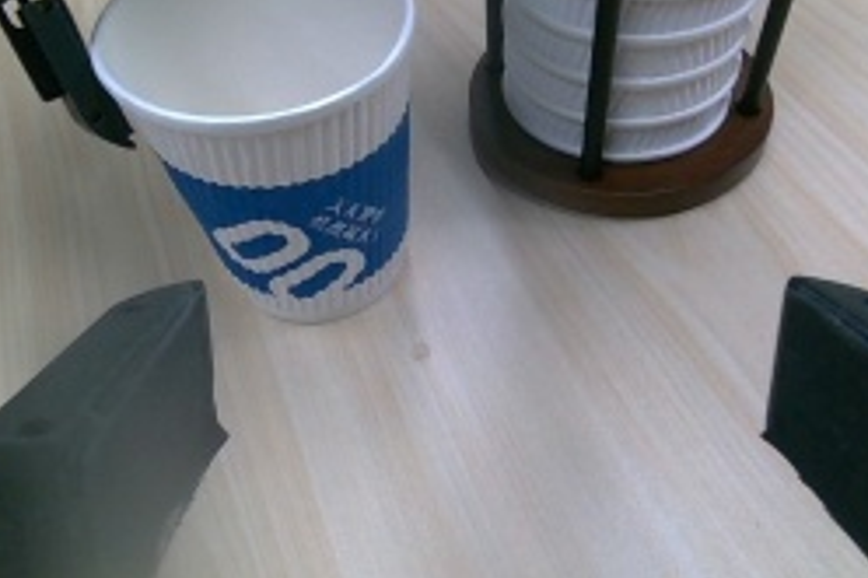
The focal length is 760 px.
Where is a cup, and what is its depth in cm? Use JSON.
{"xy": [253, 29], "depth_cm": 21.7}
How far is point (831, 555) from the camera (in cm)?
18.3
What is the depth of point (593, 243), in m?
0.247
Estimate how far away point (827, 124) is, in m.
0.271
